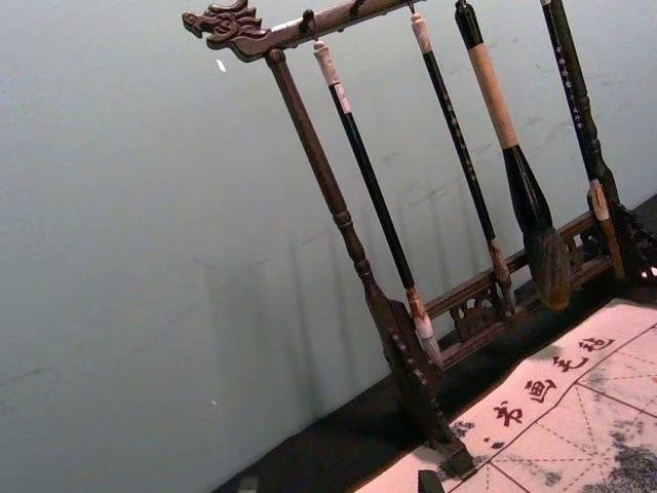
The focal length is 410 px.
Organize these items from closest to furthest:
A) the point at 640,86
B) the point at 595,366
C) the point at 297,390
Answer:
the point at 595,366, the point at 297,390, the point at 640,86

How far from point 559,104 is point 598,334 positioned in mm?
295

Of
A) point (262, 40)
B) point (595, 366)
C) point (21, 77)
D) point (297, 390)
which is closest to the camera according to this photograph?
point (262, 40)

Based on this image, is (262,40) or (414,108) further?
(414,108)

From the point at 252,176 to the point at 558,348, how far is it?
0.292m

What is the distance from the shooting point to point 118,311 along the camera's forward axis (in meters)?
0.344

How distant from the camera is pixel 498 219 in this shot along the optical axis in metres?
0.459

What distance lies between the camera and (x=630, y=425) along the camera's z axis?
24.1cm

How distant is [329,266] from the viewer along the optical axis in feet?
1.316

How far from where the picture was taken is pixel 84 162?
0.327 metres

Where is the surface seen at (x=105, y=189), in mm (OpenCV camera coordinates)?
(-187, -42, 334)

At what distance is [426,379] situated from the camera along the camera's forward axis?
27.4 cm

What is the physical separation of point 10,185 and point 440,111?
0.394 m

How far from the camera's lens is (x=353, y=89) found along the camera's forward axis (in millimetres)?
395

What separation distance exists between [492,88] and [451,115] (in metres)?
0.034

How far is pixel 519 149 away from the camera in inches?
11.72

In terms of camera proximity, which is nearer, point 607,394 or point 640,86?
point 607,394

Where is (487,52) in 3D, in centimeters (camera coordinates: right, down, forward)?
(11.1, -13.2, 28.4)

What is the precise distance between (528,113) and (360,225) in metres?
0.241

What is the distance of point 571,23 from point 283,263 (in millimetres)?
439

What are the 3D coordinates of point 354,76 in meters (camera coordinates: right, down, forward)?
(0.024, -0.160, 0.395)

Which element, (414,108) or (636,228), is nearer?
(636,228)

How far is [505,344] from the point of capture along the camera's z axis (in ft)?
1.090
